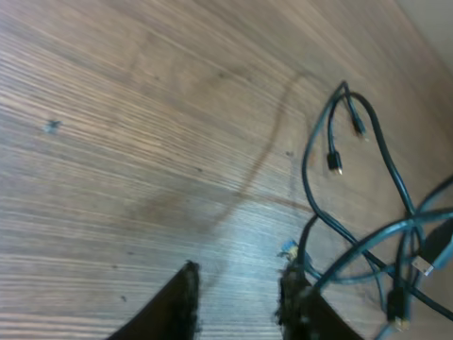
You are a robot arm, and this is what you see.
### After going 370 mm forward, am I still short of the small plug at x=333, y=159?
(A) Yes (B) No
B

### so is the small plug at x=333, y=159 left of the tool tip or what
(A) No (B) Yes
A

